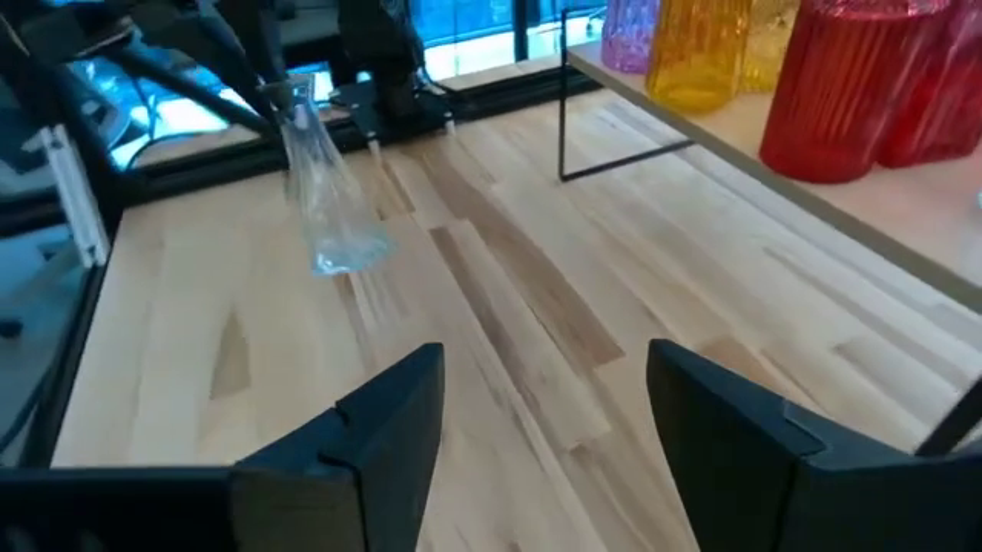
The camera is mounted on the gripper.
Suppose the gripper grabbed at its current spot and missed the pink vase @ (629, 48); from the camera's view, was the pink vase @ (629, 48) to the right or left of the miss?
right
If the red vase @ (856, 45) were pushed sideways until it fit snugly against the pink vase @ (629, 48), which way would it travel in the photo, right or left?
left
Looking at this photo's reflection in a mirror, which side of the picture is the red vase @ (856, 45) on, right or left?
left
